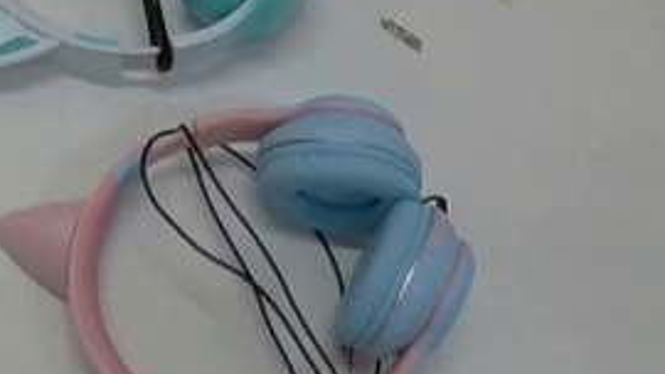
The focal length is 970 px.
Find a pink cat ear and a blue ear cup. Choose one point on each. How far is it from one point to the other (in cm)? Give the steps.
Pink cat ear: at (35, 237), depth ≈ 47.4 cm
Blue ear cup: at (338, 163), depth ≈ 48.6 cm
Difference across the image ≈ 15.3 cm
Depth difference = 48.6 - 47.4 = 1.2 cm
Total distance = √(difference across the image² + depth difference²) = √(15.3² + 1.2²) = 15.3 cm
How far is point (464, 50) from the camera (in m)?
0.646
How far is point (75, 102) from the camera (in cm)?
50.7
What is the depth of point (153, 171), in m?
0.516
